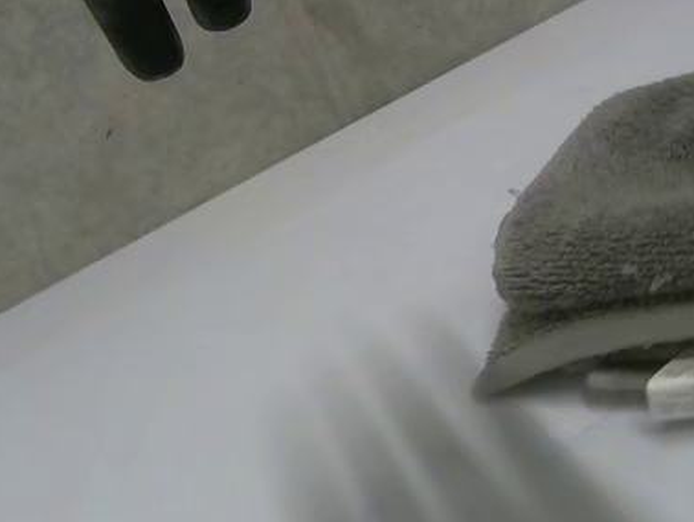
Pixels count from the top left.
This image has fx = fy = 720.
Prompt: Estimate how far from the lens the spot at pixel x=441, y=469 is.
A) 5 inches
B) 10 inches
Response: B)

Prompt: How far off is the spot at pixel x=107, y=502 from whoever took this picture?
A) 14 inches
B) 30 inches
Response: A)

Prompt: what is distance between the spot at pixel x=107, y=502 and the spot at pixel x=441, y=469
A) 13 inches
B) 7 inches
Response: B)

